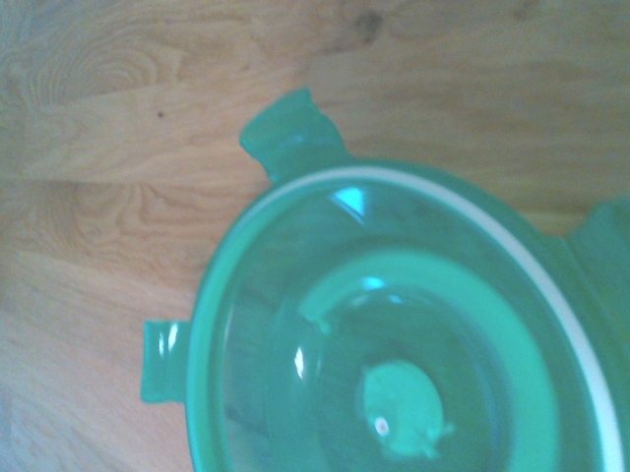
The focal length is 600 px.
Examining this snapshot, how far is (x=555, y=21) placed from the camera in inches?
6.19

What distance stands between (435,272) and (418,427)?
1.99 inches

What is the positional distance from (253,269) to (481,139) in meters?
0.097

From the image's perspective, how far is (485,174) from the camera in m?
0.170

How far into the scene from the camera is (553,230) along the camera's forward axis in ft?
0.514

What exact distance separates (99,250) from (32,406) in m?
0.142

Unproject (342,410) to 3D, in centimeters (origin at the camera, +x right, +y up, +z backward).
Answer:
(0.9, -6.2, -20.6)

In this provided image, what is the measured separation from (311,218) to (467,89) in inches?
2.52

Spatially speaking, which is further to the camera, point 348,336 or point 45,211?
point 45,211

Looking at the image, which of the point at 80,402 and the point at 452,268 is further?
the point at 80,402

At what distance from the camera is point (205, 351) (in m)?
0.218

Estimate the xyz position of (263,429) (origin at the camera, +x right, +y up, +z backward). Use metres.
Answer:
(-0.021, -0.077, -0.233)

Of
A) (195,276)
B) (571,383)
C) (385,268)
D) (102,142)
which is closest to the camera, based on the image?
(571,383)

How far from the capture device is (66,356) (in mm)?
364

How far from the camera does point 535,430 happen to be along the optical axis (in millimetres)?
157

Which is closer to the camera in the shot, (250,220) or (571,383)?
(571,383)

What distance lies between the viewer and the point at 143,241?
302 mm

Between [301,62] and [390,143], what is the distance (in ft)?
0.176

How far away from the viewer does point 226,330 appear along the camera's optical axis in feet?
0.741

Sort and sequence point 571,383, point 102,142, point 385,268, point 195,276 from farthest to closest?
point 102,142, point 195,276, point 385,268, point 571,383

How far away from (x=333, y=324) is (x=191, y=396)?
60 mm

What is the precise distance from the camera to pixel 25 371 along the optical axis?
0.410 m

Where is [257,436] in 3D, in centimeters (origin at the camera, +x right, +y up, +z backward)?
(-2.3, -8.1, -23.5)
